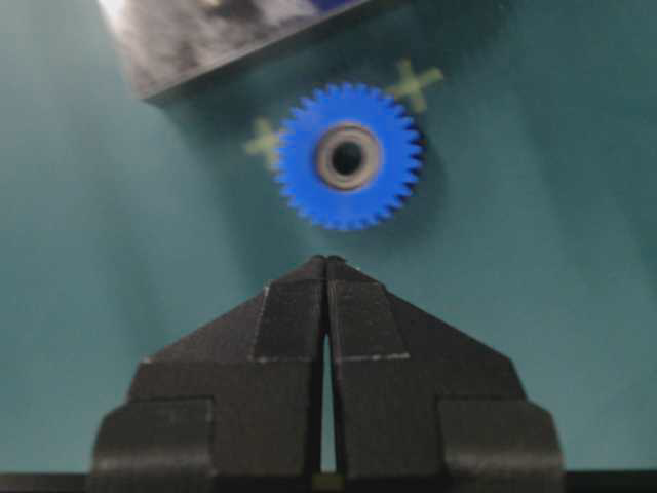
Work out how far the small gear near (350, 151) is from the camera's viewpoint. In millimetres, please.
295
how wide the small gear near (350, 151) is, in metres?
0.061
